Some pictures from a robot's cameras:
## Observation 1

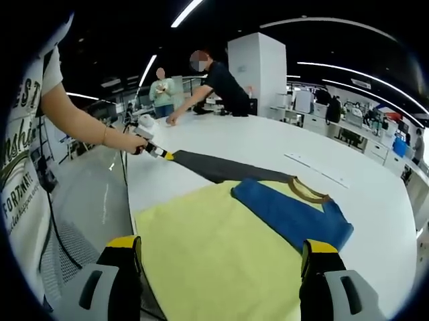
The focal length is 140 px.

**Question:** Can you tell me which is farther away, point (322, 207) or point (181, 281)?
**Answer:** point (322, 207)

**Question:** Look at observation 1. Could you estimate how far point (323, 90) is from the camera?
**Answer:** 280.1 cm

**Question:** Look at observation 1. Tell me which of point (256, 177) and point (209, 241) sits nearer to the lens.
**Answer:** point (209, 241)

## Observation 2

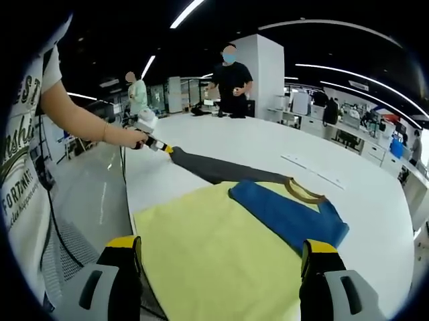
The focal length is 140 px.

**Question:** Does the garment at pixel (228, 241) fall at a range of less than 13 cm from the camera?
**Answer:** no

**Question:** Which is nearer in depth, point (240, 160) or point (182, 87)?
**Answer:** point (240, 160)

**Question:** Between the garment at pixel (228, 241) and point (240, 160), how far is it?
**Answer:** 34.1 cm

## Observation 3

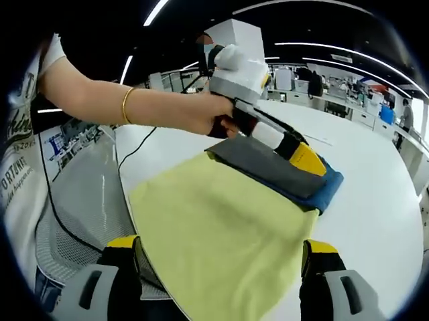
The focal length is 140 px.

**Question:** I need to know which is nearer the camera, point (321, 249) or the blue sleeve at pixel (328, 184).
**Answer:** point (321, 249)

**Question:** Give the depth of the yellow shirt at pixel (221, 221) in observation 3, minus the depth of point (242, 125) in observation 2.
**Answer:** -79.6 cm

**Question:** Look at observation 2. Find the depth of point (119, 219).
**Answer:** 27.8 cm

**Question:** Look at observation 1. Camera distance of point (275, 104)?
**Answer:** 246.4 cm

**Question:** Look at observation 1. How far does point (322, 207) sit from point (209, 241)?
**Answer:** 28.1 cm

